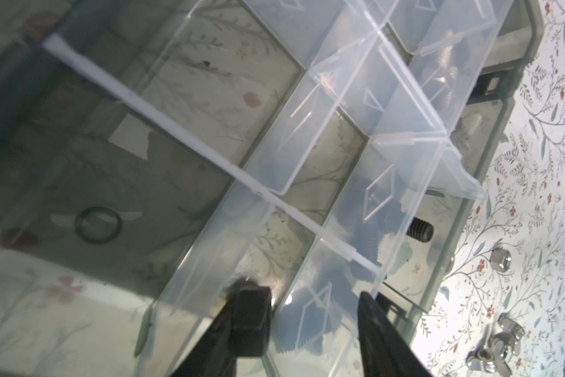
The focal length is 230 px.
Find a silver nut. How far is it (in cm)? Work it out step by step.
Pixel: (500, 255)
Endpoints: (497, 271), (503, 248)
Size in the image = sqrt((503 - 497)^2 + (271 - 248)^2) = 24 px
Actual size: about 2.8 cm
Distance = focal length * actual size / size in the image = 230 * 2.8 / 24 = 26.8 cm
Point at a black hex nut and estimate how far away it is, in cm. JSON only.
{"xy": [244, 346], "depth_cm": 8.6}
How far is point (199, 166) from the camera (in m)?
0.114
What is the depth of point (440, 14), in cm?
13.9
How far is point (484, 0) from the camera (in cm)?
12.1
